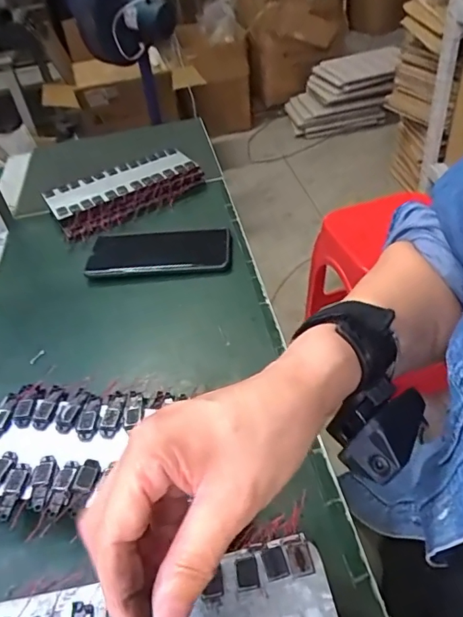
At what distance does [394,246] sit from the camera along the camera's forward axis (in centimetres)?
36.5

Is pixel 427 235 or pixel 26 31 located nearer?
pixel 427 235

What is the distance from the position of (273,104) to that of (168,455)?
8.317ft

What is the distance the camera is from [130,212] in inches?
24.99

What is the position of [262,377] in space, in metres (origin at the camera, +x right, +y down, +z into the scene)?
(0.015, 0.034, 0.239)

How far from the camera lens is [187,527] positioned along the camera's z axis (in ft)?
0.676

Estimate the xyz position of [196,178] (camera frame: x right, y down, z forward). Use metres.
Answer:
(-0.049, -0.178, 0.663)

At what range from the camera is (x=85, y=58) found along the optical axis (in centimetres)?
212.5

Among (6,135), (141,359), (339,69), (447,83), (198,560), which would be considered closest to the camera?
(198,560)

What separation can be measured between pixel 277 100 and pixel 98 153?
1.915 m

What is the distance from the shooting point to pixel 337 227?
3.752ft

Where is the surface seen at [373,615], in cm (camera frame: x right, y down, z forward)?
(8.4, 18.0, 28.4)

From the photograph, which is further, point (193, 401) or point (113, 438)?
point (113, 438)

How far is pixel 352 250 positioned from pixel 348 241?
24mm

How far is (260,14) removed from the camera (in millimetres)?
2463

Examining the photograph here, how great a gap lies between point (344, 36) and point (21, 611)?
2.884 metres

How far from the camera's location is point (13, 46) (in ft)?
7.252

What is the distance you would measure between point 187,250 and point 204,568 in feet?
1.284

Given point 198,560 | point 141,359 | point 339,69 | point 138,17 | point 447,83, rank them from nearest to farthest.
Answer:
point 198,560
point 141,359
point 447,83
point 138,17
point 339,69

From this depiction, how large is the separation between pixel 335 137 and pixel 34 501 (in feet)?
7.262

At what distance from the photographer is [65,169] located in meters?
0.825

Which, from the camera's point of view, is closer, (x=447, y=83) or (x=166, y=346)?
(x=166, y=346)

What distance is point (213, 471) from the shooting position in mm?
208
